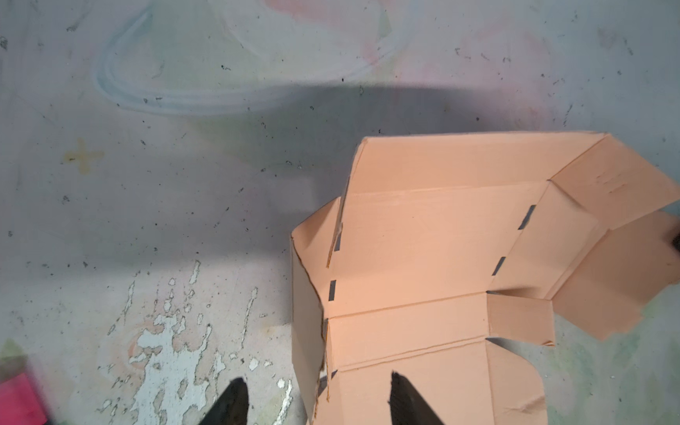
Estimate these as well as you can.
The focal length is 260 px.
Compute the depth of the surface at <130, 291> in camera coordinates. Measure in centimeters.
About 16.9 centimeters.

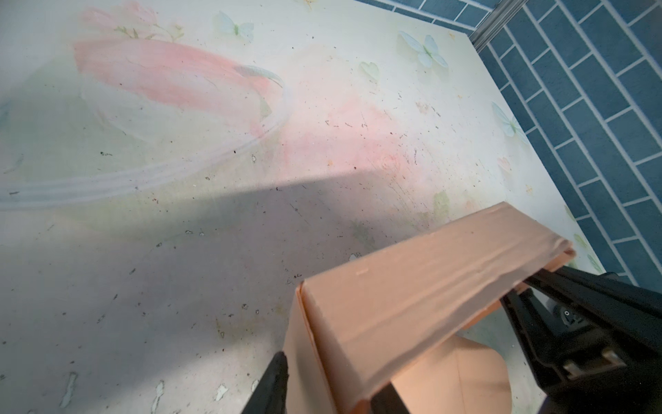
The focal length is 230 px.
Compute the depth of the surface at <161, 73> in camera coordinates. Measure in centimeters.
About 21.6 centimeters.

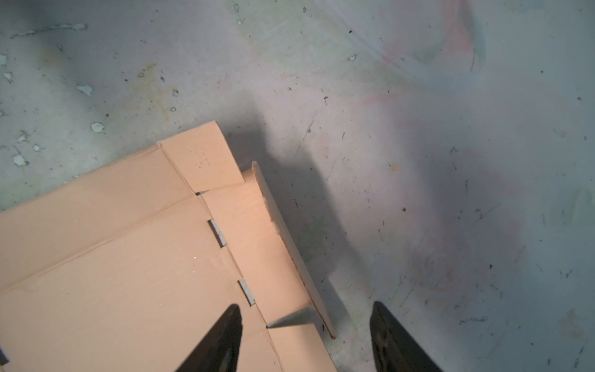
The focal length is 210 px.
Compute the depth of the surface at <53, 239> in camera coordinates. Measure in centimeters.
About 13.4 centimeters.

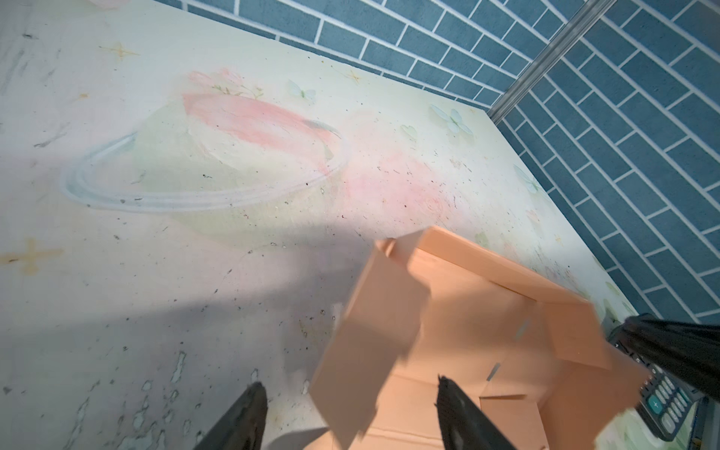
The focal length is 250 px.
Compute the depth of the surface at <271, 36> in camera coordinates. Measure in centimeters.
About 39.8 centimeters.

